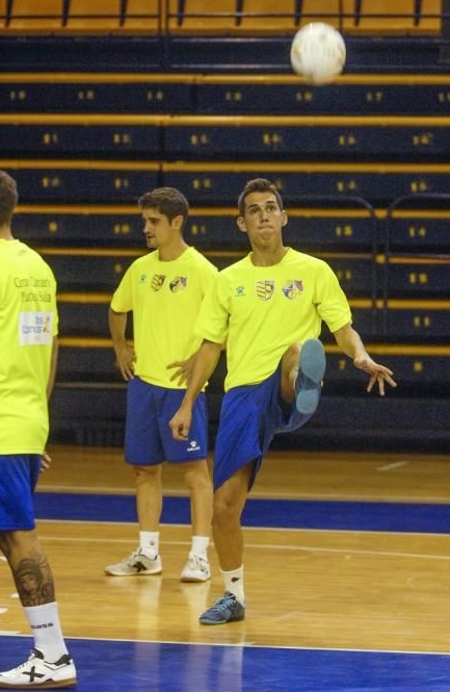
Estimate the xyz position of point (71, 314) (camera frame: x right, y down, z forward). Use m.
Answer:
(-1.32, -0.27, 26.06)

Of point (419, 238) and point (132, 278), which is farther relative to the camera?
point (419, 238)

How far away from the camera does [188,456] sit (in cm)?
1492

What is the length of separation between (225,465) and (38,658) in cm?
228

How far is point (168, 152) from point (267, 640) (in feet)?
48.7

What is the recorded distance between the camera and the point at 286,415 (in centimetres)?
1255

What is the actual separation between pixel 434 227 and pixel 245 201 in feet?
42.3

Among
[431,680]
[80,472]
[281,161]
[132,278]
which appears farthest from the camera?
[281,161]

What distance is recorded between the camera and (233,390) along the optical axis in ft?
41.3

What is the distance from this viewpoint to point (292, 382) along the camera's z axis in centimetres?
1228

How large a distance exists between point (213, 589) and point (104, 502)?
18.4 ft

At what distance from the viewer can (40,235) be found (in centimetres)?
2652

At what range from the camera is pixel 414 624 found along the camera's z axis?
12.5 m

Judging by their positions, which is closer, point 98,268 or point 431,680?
point 431,680

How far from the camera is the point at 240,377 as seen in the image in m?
12.6

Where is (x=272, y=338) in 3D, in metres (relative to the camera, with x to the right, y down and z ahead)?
(0.20, -0.03, 12.57)

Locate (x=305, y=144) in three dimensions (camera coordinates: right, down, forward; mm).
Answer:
(691, -1741, 26128)

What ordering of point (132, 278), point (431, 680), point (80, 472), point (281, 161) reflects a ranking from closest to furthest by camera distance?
point (431, 680), point (132, 278), point (80, 472), point (281, 161)

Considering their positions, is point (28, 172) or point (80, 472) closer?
point (80, 472)

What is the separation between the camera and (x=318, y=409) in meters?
24.3

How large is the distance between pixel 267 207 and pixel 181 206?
245cm

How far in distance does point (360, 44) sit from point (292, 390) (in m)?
14.0

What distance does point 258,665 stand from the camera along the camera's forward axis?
11029 millimetres
